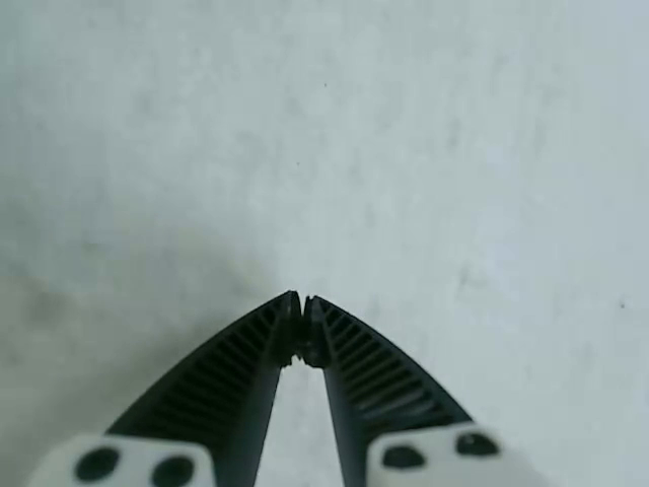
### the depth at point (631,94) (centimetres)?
21.1 centimetres.

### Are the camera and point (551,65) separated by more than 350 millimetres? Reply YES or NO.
NO.

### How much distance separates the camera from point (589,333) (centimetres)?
19.6 centimetres.

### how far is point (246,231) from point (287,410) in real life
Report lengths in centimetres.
5.8 centimetres.

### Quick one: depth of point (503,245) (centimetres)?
18.2 centimetres.

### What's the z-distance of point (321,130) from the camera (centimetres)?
15.7 centimetres.

